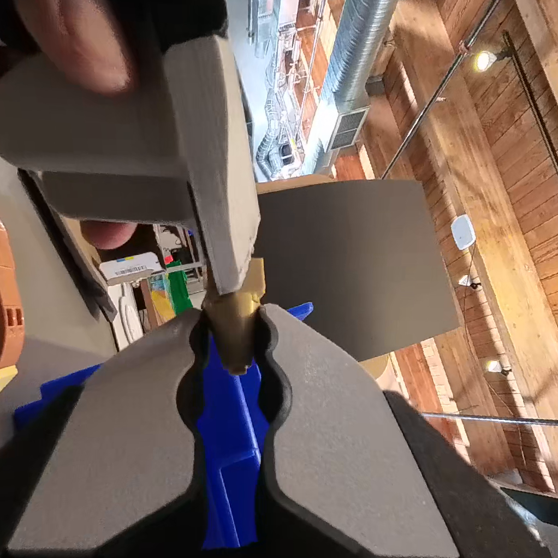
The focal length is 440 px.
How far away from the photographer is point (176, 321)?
0.380ft

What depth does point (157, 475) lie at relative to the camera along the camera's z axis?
6.9 centimetres

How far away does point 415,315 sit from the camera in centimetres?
77.8

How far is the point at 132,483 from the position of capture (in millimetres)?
67

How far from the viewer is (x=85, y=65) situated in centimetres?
9.5

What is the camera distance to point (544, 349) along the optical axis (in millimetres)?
3569

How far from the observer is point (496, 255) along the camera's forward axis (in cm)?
376.2
